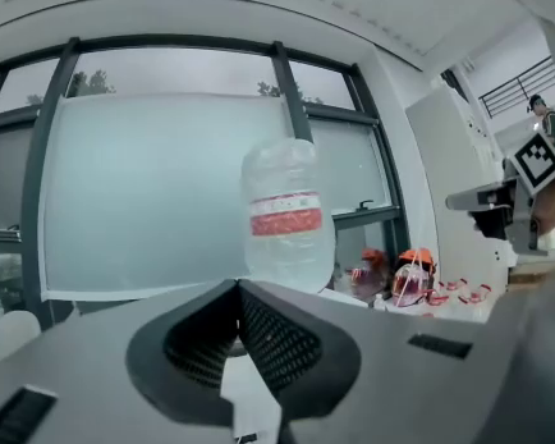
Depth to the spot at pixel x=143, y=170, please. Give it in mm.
844mm.
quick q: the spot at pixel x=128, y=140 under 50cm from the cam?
No.
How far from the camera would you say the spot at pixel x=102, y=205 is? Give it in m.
0.747m.
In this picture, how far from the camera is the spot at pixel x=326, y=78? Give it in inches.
60.3in.
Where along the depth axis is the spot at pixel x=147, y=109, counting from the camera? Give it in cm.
84.8cm.
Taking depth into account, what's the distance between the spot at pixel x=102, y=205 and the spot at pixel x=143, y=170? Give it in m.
0.295m.
